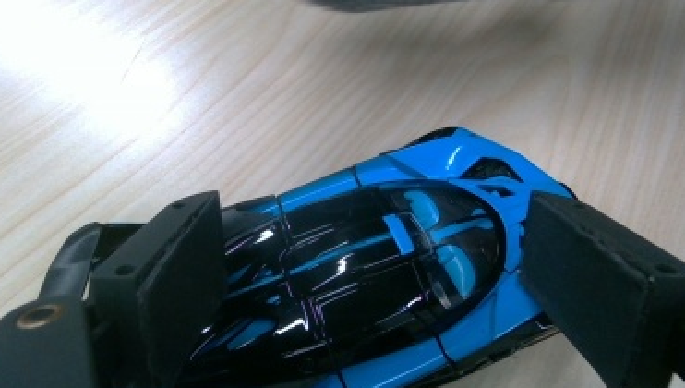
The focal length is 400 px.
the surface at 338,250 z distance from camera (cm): 10
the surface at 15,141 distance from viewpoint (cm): 17
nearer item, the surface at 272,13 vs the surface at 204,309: surface at 204,309
